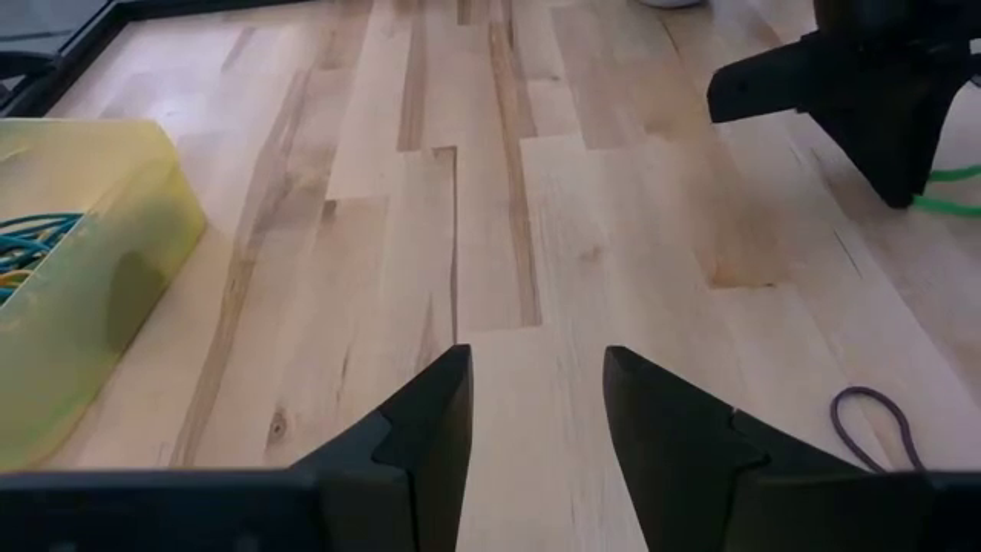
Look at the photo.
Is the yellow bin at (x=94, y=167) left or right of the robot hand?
left
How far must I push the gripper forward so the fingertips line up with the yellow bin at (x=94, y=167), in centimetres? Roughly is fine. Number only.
21
